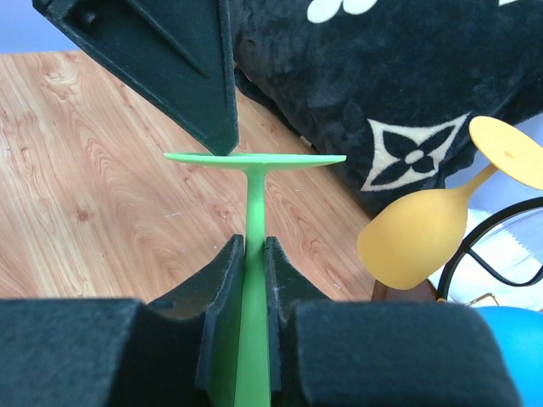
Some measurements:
(1) what is distance of the point at (486, 125) to the camera
No need to be exact.
Solution: Estimated at 26cm.
(2) What depth does the camera see the point at (270, 103) at? No need to be exact.
Solution: It's roughly 63cm from the lens.
(3) what is distance of the point at (362, 26) to the camera
No need to be exact.
Solution: About 44cm from the camera.
